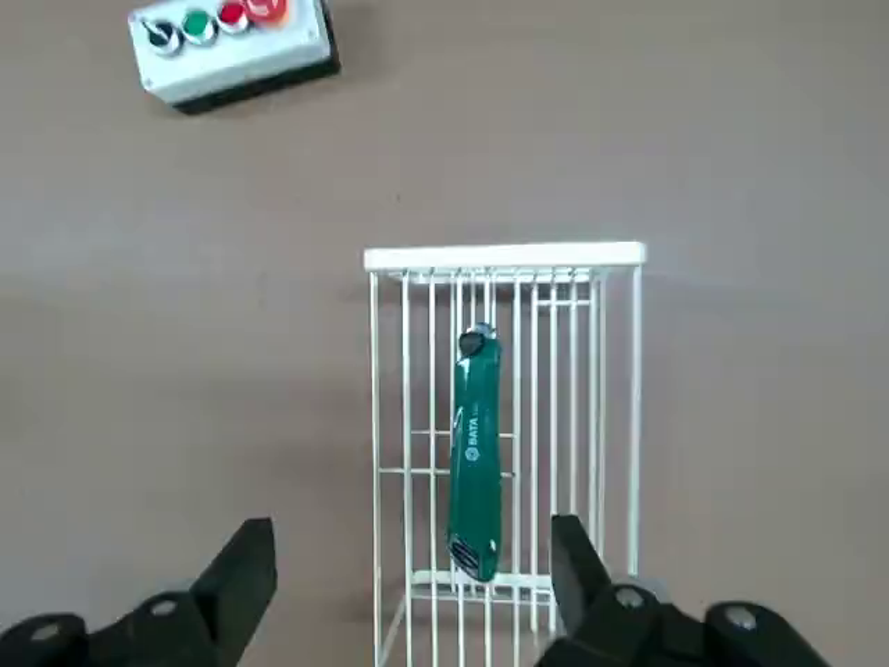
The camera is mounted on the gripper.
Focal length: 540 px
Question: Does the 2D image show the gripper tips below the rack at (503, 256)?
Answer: Yes.

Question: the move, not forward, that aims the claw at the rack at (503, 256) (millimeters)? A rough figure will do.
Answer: Just 43 millimetres to the right and 83 millimetres up.

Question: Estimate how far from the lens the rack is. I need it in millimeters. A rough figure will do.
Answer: Its depth is about 334 millimetres.

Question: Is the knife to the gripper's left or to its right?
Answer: Going by the photo, right.

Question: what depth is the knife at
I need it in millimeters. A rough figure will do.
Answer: 355 millimetres or so.

